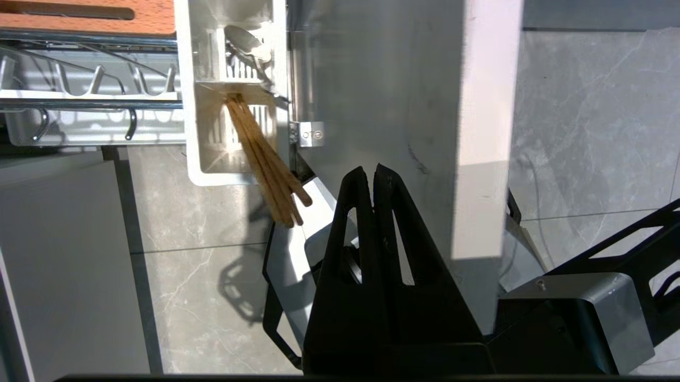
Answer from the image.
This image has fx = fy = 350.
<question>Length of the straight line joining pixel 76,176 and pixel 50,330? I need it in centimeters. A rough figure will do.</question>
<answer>25 centimeters.</answer>
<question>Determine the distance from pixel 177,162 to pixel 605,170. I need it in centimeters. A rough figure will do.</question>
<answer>124 centimeters.</answer>
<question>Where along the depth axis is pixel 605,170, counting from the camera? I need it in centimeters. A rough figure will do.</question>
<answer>105 centimeters.</answer>
